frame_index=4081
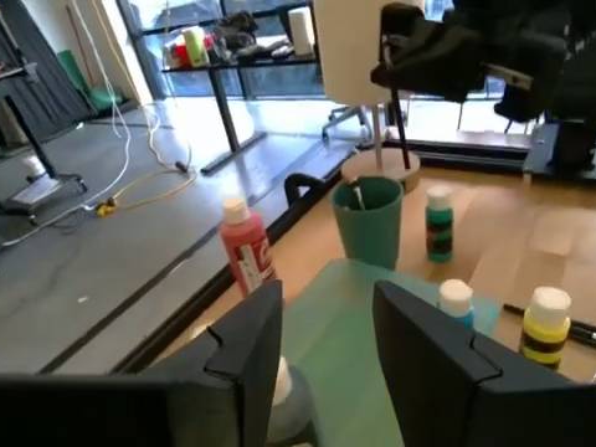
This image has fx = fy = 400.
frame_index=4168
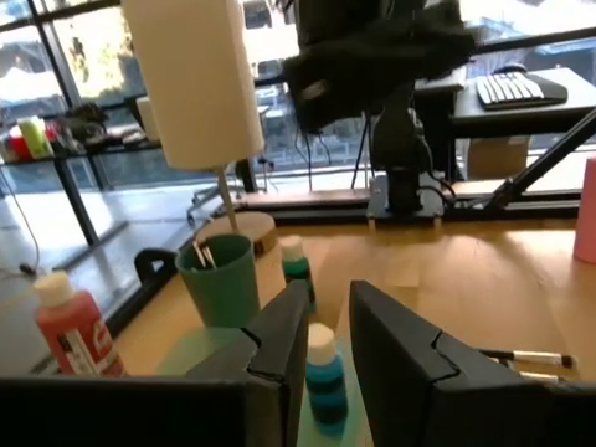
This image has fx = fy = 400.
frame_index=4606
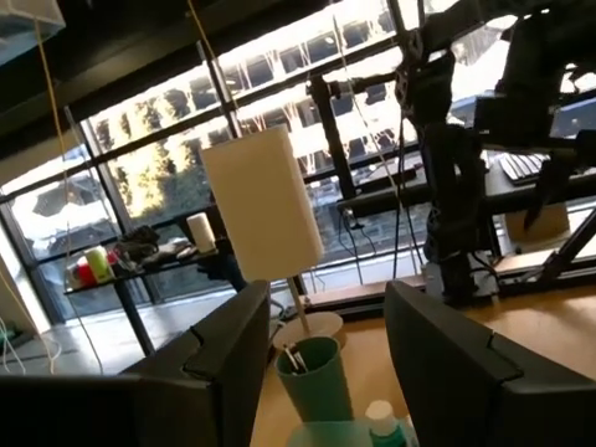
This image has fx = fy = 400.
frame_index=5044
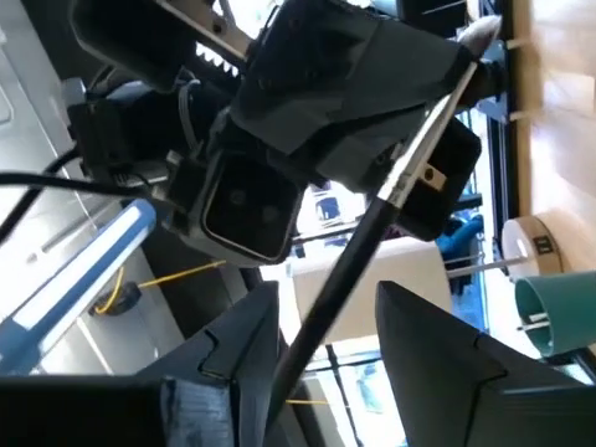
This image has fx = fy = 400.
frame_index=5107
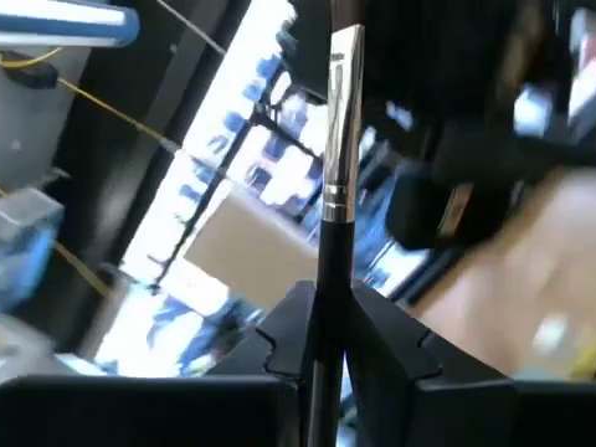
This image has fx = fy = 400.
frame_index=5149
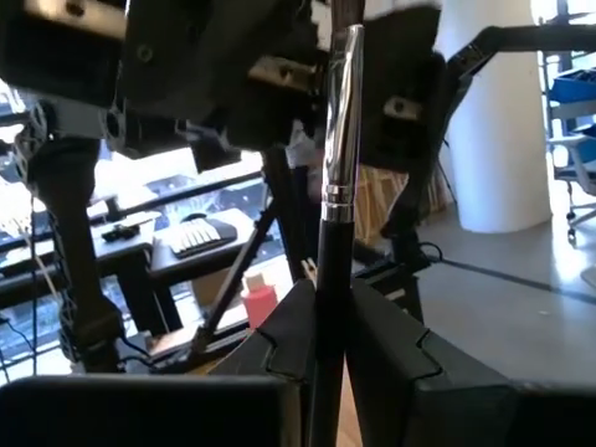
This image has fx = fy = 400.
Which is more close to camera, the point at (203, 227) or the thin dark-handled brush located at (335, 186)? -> The thin dark-handled brush located at (335, 186).
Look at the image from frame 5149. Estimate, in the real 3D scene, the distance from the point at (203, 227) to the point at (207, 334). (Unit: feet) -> 2.3 feet.
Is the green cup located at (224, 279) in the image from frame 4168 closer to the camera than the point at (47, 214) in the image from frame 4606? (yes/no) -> Yes.
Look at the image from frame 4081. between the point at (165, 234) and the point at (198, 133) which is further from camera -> The point at (198, 133).
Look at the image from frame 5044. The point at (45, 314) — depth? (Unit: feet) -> 5.4 feet.
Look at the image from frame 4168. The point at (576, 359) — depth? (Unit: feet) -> 1.3 feet.
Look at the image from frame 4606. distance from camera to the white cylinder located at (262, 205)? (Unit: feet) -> 2.2 feet.
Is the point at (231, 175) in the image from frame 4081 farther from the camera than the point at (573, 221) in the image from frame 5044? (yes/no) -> Yes.
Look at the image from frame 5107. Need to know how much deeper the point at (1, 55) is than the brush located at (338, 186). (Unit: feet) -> 8.0 feet.
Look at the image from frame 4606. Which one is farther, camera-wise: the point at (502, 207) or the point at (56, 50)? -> The point at (56, 50).
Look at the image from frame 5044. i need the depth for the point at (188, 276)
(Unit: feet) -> 12.1 feet.
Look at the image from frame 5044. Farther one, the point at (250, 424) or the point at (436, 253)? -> The point at (436, 253).
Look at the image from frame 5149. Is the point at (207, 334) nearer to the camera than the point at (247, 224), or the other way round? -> The point at (207, 334).
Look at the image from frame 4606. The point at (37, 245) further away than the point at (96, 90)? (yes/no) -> Yes.
